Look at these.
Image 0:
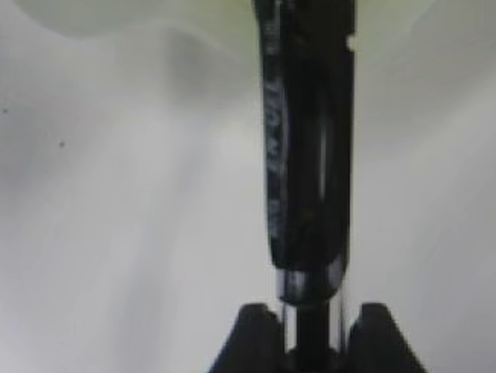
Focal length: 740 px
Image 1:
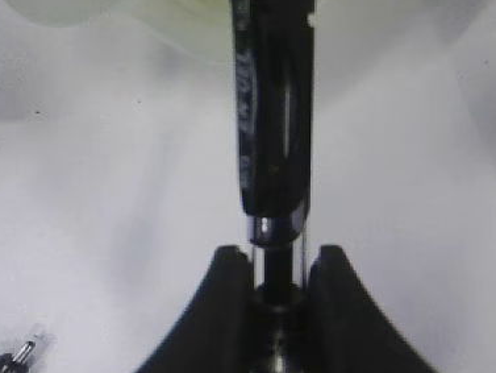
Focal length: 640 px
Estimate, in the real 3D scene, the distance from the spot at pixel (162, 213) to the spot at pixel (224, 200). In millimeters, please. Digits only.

25

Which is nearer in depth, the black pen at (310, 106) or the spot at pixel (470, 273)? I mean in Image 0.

black pen at (310, 106)

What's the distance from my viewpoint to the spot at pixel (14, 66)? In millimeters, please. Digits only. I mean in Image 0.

259

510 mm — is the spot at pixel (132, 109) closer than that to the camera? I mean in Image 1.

Yes.

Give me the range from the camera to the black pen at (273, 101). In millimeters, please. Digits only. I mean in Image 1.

92

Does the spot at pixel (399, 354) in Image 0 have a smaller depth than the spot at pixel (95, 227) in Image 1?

Yes.

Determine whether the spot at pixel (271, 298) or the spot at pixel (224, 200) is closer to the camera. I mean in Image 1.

spot at pixel (271, 298)

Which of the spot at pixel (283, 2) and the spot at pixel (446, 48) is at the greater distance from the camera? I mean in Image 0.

spot at pixel (446, 48)

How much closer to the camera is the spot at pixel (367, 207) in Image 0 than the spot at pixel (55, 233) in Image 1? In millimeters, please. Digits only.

35

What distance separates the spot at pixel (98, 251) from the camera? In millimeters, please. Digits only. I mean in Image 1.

265

